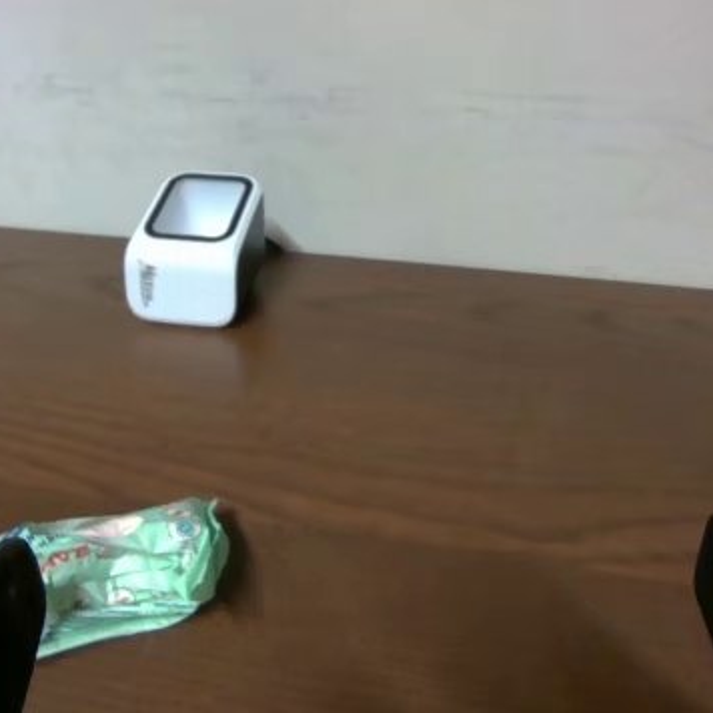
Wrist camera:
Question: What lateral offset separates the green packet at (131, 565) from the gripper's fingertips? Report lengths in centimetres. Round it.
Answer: Something like 9 centimetres to the left.

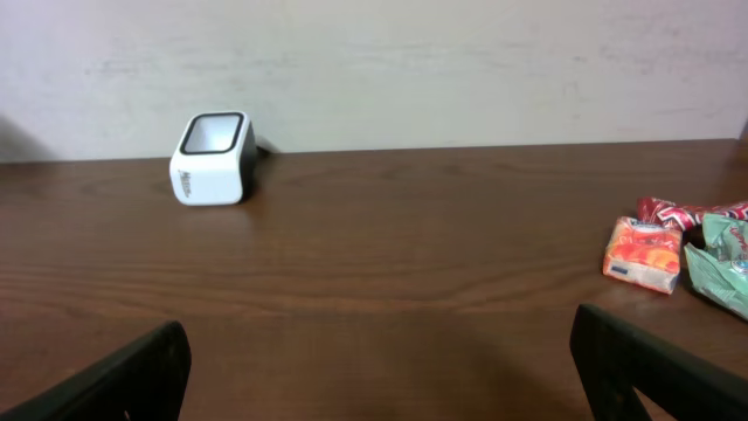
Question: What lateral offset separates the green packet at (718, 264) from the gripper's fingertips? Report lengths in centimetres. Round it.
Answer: Something like 27 centimetres to the right.

